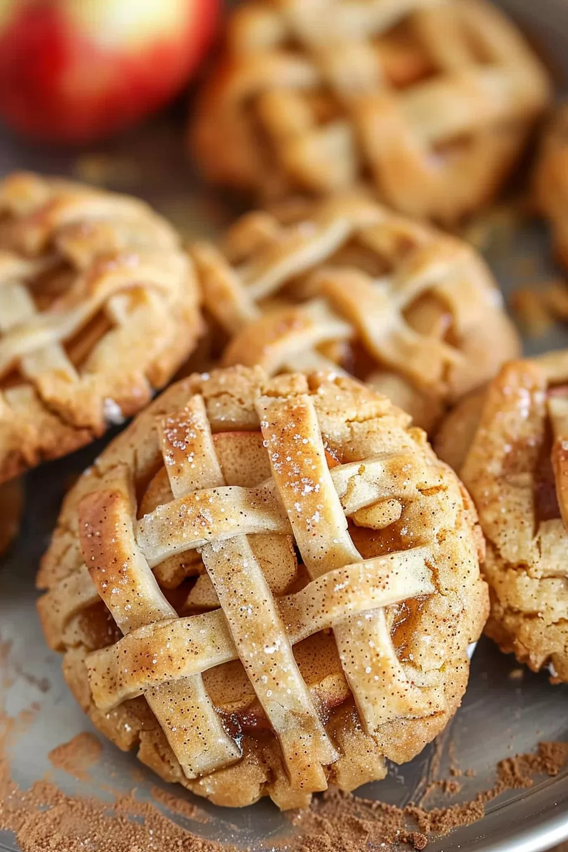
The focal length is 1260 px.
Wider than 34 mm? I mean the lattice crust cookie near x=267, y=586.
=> yep
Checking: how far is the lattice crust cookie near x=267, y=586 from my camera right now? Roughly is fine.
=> 22 cm
